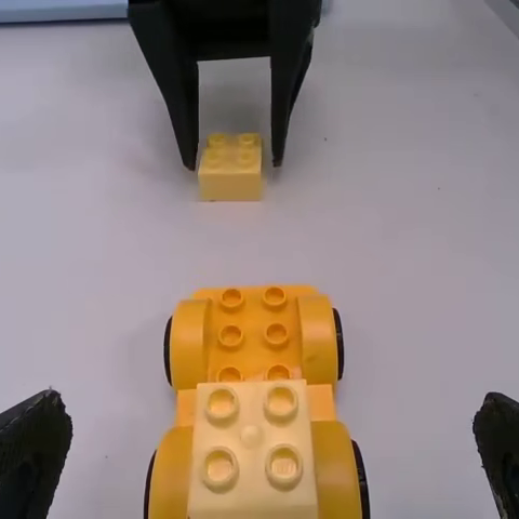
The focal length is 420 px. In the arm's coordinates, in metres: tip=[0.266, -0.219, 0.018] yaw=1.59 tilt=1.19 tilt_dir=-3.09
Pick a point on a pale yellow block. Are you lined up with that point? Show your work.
Pale yellow block: at (250, 454)
Where the gripper would land if lowered vertically: (276, 446)
Error right in the picture ≈ -0.007 m
Error up in the picture ≈ -0.002 m
Picture right, in the arm's axes = (cos(yaw), sin(yaw)) = (cos(1.59), sin(1.59)) = (-0.019, 1.000)
Picture up, in the arm's axes = (-sin(yaw), cos(yaw)) = (-1.000, -0.019)
Move = error right × picture right + error up × picture up = -0.007 × (-0.019, 1.000) + (-0.002) × (-1.000, -0.019) = (0.002, -0.007) m
Target = tip + move = (0.266, -0.219) + (0.002, -0.007) = (0.268, -0.226) m
Length of the move = √(0.002² + (-0.007)²) = 0.007 m
Lined up (within 0.02 m)? 0.007 < 0.02, so yes
